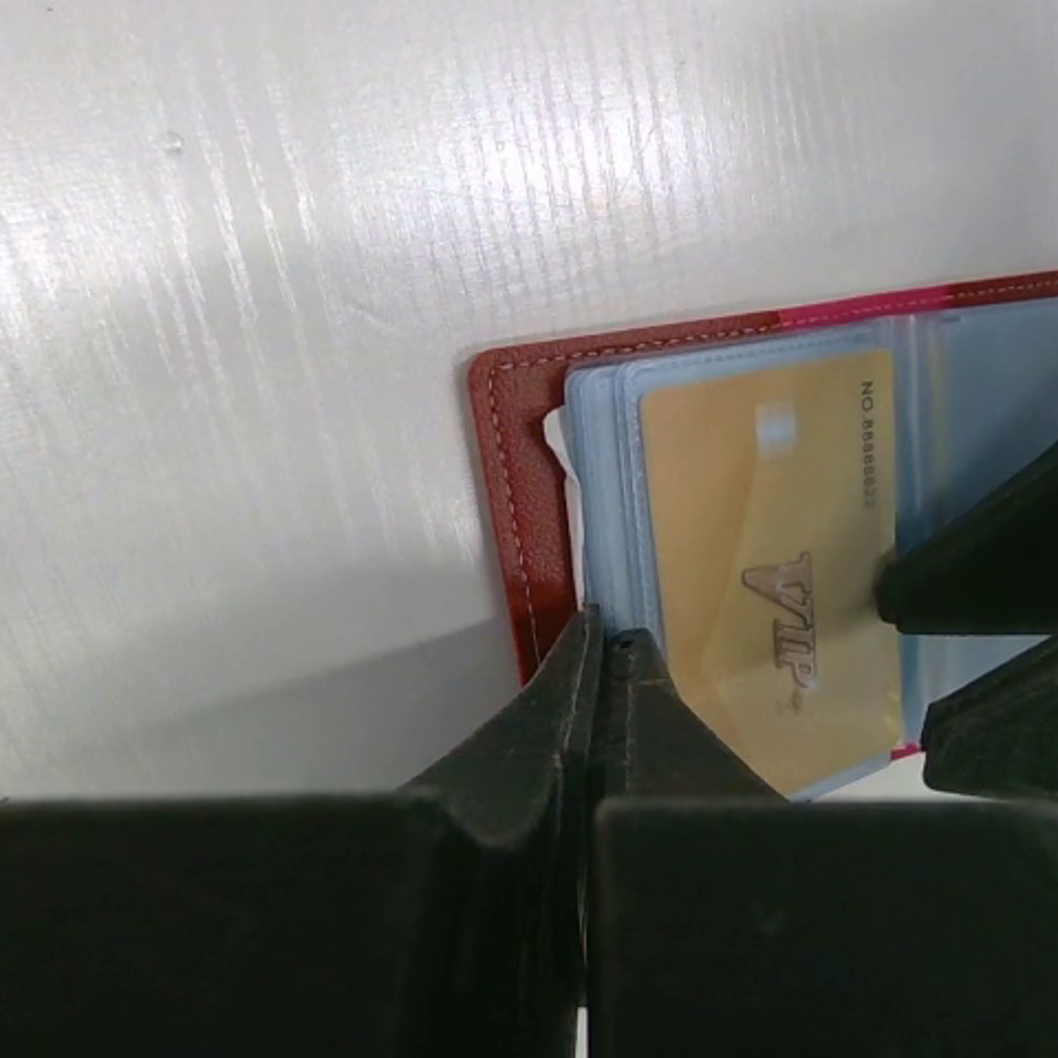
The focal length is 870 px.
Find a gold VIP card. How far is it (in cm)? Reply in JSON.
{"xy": [772, 494], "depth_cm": 15.8}
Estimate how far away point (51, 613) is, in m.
0.119
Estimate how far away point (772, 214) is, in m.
0.158
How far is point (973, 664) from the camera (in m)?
0.193
